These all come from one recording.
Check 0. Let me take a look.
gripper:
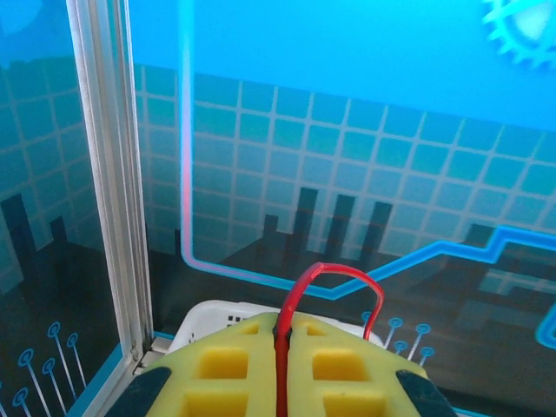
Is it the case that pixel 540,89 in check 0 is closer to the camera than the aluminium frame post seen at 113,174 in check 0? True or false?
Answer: True.
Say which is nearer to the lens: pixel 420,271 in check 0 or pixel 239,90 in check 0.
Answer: Pixel 239,90 in check 0.
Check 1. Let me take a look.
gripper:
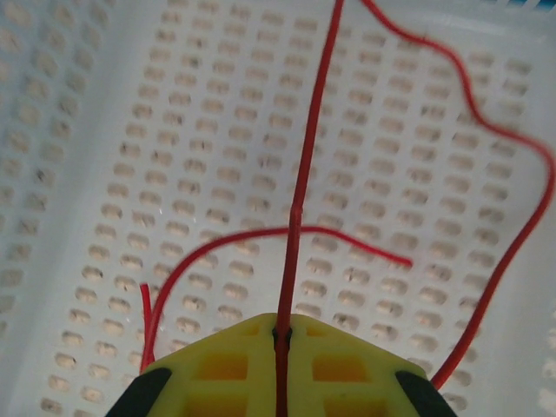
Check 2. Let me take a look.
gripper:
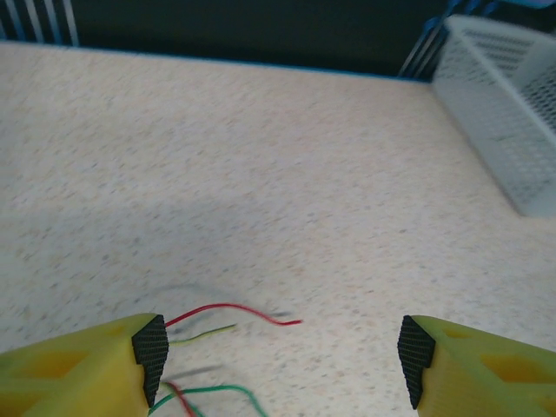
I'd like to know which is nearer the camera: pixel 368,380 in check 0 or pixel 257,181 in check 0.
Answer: Pixel 368,380 in check 0.
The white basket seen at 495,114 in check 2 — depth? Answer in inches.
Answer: 17.7 inches.
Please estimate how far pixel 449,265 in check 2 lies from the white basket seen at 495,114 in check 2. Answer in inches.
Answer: 9.2 inches.
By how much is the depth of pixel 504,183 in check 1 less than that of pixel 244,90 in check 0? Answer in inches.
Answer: 8.5 inches.
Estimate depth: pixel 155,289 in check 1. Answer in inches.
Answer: 5.7 inches.
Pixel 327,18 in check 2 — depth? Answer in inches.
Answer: 18.7 inches.
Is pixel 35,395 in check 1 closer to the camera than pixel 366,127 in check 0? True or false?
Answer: True.
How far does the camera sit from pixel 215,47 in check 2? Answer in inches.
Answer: 18.5 inches.
